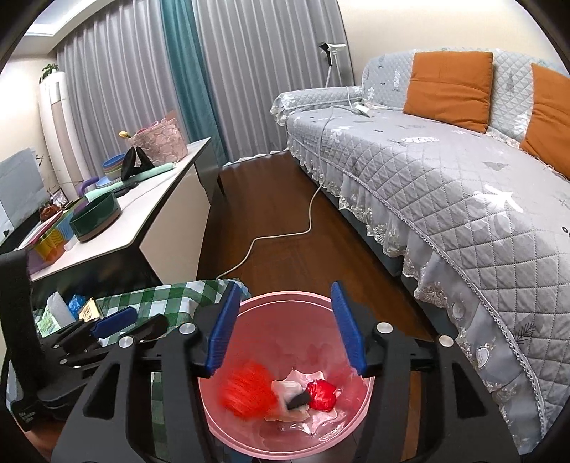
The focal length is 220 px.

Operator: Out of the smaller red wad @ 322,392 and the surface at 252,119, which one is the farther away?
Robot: The surface at 252,119
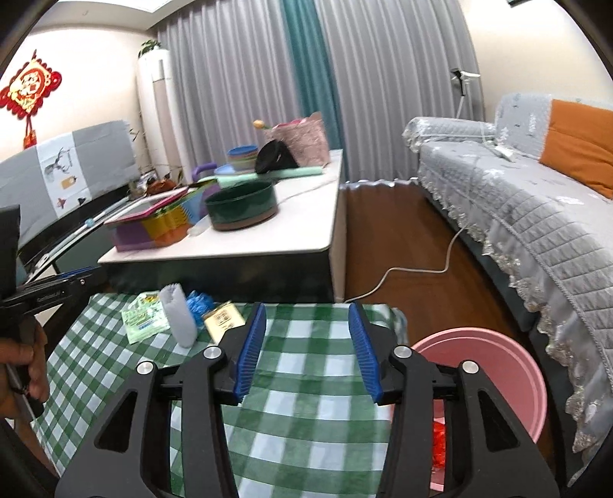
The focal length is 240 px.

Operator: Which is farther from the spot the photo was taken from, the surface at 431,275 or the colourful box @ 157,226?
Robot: The surface at 431,275
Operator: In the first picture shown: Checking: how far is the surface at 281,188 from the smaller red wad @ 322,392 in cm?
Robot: 116.9 centimetres
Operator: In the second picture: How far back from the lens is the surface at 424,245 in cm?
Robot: 100.7 centimetres
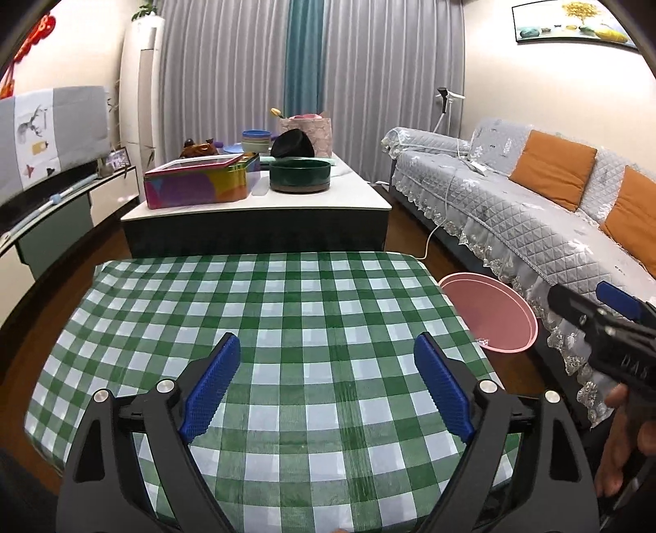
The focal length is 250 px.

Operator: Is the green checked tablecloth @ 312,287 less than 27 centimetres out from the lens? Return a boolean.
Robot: False
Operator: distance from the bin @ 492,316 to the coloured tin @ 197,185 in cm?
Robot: 73.9 centimetres
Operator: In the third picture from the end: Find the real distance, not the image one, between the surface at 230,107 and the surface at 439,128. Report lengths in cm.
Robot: 182.3 centimetres
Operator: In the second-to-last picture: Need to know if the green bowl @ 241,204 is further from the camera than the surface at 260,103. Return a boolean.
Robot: False
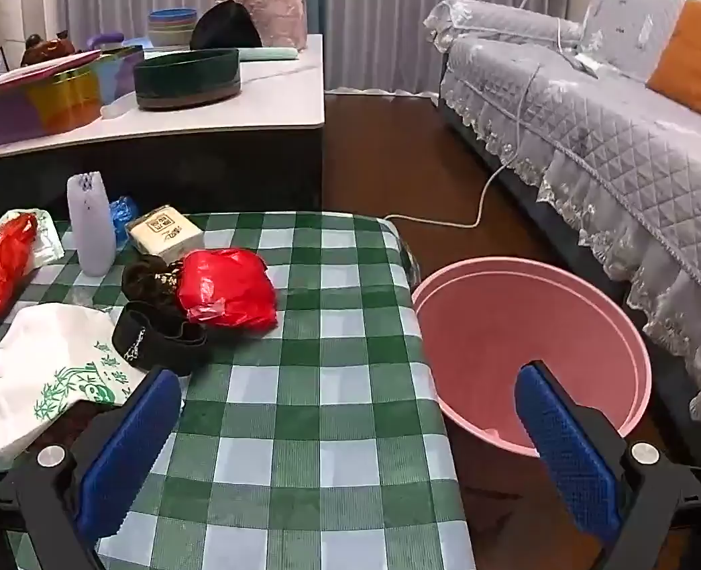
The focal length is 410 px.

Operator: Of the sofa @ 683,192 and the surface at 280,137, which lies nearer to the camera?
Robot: The surface at 280,137
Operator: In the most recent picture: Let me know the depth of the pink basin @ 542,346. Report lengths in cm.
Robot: 46.4 centimetres
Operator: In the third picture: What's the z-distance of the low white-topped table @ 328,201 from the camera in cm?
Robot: 49.2 centimetres
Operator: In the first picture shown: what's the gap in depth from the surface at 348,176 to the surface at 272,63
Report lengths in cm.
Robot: 93.1 centimetres
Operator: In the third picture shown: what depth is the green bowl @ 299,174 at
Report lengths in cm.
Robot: 50.6 centimetres
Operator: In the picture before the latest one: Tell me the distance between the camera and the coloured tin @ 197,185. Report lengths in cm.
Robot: 44.2 centimetres
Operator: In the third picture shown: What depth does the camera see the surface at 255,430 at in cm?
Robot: 21.0 centimetres
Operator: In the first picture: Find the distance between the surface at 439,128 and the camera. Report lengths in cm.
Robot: 56.4 centimetres
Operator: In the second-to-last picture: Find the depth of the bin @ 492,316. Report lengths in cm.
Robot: 52.7 centimetres
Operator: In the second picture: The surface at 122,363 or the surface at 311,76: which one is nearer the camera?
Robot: The surface at 122,363
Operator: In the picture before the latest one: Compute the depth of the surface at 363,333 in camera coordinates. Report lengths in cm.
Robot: 33.5 centimetres
